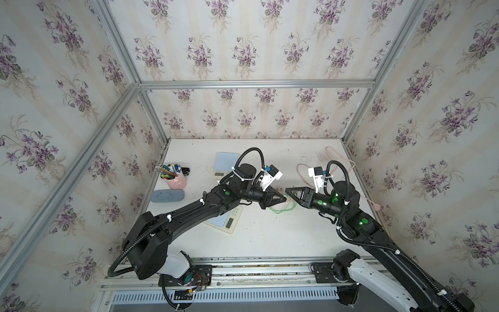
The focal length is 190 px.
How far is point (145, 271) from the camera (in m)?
0.422
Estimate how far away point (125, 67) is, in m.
0.859
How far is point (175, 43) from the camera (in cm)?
83.9
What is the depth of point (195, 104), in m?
1.068
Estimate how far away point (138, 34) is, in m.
0.801
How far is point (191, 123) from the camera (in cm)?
116.7
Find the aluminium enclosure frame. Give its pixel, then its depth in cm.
(373, 84), 96.0 cm
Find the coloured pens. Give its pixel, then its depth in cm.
(169, 171), 94.0 cm
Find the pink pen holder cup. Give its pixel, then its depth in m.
(179, 182), 0.924 m
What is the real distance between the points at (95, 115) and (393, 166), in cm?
127.6
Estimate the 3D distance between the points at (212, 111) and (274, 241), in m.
0.769
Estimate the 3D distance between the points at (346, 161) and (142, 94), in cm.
118.0
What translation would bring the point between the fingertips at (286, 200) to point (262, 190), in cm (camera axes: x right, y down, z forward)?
-9.1, -4.3, -4.5
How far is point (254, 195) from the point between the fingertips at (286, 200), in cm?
13.5
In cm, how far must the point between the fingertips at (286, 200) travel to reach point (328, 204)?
15.7
